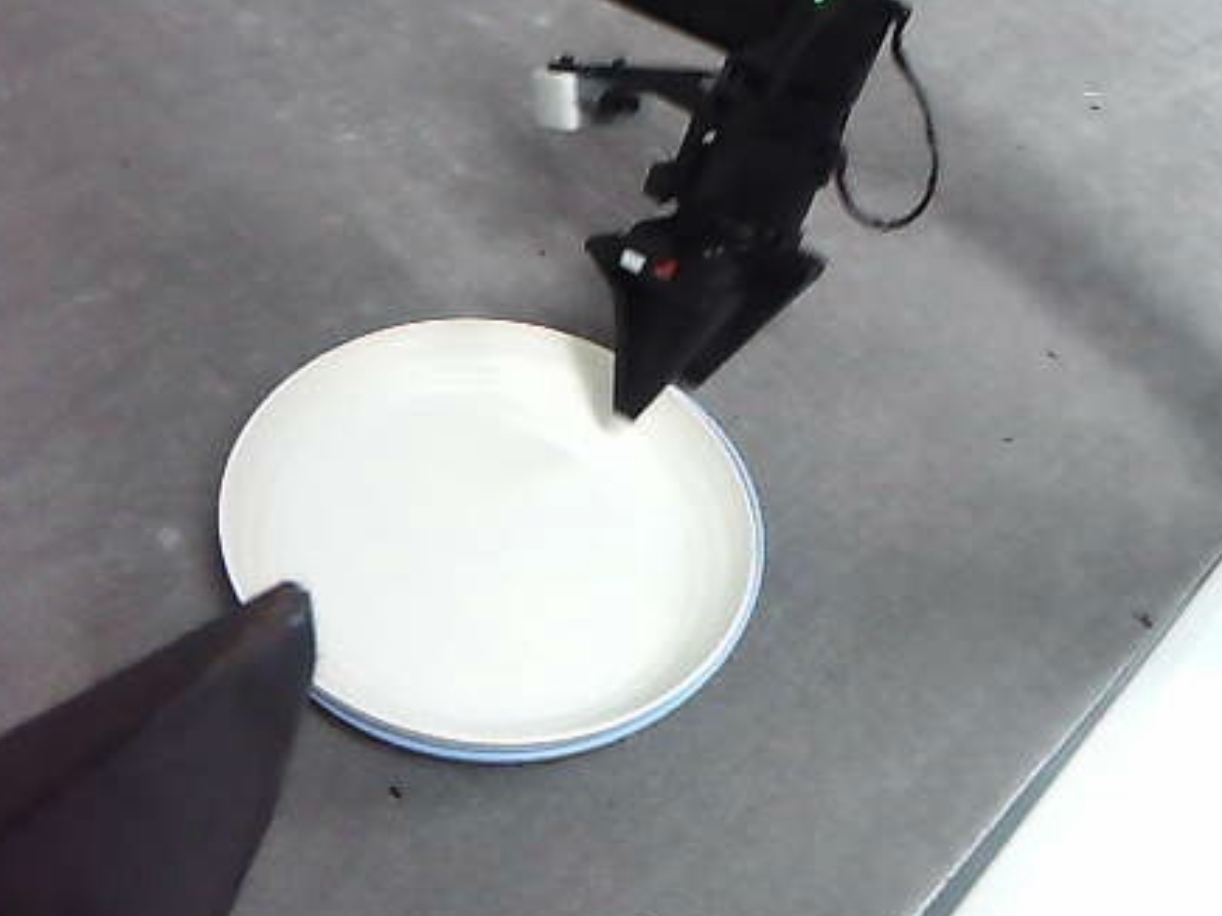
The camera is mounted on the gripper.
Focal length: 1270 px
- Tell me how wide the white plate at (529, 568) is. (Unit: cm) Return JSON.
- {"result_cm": 20.8}
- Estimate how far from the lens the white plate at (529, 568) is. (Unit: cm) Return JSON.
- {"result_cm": 51.4}
